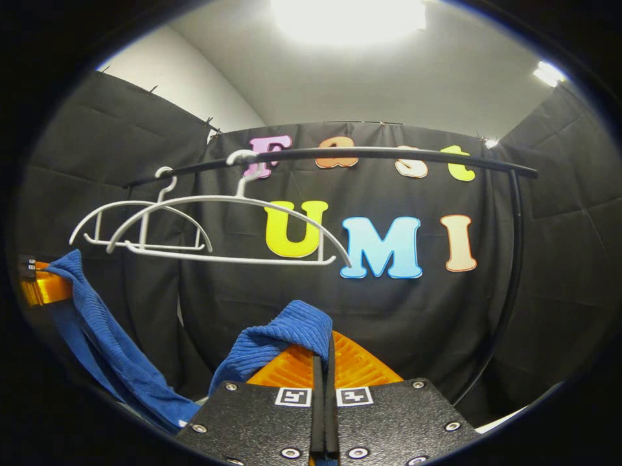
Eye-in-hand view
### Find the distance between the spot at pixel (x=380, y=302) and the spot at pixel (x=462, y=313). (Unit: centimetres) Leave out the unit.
42.2

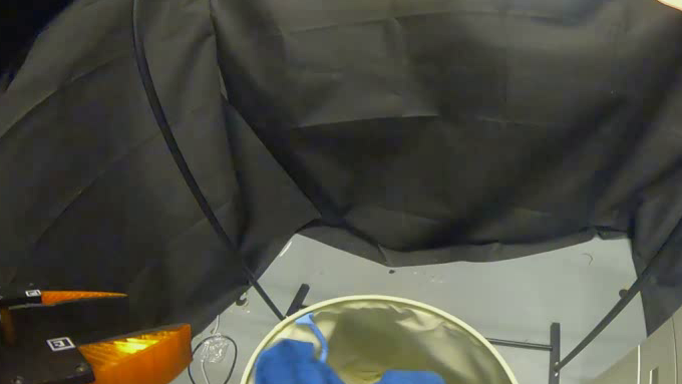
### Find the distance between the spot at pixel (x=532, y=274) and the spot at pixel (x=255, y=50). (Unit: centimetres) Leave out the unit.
120.6

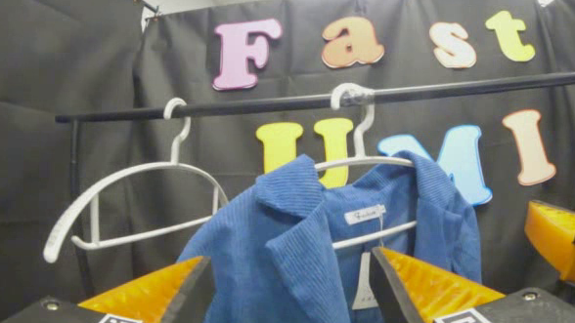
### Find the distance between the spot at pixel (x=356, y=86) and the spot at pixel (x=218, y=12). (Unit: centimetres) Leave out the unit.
116.2

